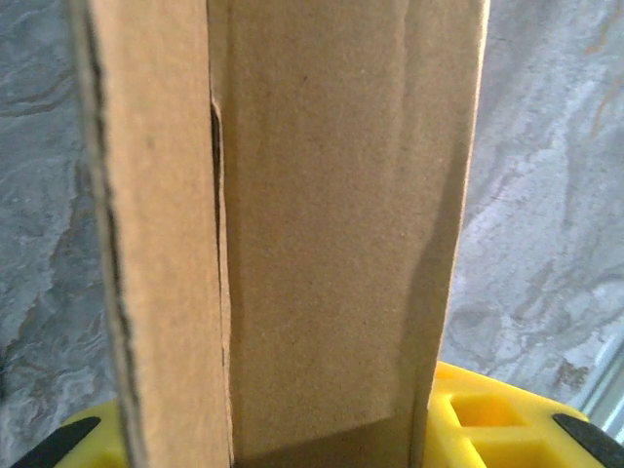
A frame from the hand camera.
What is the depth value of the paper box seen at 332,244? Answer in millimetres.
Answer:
Approximately 59 mm.
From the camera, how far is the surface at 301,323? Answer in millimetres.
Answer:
About 61 mm.
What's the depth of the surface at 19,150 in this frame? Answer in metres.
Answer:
The surface at 19,150 sits about 0.197 m away.
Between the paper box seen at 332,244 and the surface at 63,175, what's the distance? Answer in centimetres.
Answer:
approx 19.8 cm
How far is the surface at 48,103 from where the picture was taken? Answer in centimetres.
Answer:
That's 19.1 cm.
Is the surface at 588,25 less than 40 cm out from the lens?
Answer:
yes
